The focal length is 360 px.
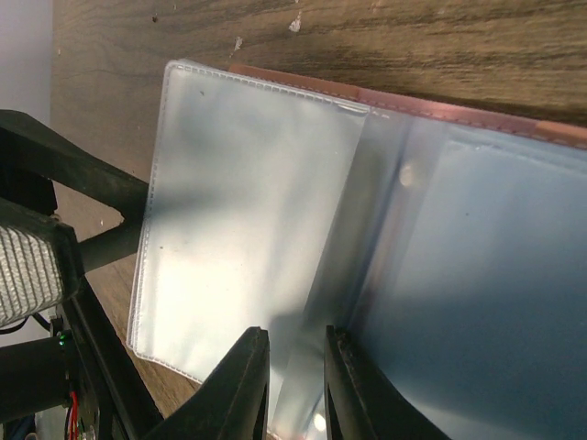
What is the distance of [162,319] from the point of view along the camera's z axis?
0.379 feet

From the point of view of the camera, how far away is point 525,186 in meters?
0.062

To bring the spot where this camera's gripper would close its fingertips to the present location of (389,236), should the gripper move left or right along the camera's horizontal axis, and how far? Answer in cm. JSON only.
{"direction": "right", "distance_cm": 2.0}

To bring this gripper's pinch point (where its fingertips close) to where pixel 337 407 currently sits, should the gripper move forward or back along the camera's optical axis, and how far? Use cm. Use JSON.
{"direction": "back", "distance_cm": 1.8}

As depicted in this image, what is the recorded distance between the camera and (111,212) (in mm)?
266

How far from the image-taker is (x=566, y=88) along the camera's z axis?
61mm

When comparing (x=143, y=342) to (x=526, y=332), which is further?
(x=143, y=342)

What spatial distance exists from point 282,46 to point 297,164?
5.2 centimetres

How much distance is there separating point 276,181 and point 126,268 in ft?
0.629

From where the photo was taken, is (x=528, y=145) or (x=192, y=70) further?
(x=192, y=70)

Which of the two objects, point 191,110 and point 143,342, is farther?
point 143,342

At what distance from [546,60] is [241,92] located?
0.211 feet

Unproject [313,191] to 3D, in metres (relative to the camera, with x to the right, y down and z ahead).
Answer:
(0.005, -0.007, 0.088)

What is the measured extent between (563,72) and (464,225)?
0.101 ft

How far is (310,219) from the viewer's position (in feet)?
0.293

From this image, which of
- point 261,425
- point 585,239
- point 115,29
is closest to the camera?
point 585,239

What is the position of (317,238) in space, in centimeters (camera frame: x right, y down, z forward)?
(0.6, 0.5, 8.9)

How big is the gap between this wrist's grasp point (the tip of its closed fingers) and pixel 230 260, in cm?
3.0

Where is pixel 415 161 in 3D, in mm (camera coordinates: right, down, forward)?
(26, -12, 75)

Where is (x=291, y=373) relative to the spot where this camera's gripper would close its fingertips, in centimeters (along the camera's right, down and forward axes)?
(-0.2, 0.8, 0.3)

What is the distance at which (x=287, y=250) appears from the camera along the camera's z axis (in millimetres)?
93

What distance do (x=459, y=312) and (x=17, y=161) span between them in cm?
13.4

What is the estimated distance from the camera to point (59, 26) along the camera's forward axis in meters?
0.410

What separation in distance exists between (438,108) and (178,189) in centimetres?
7.1

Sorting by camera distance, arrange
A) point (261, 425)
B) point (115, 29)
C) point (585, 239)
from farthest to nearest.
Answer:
point (115, 29)
point (261, 425)
point (585, 239)

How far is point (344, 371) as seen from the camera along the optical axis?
0.230 feet

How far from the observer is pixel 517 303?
63 millimetres
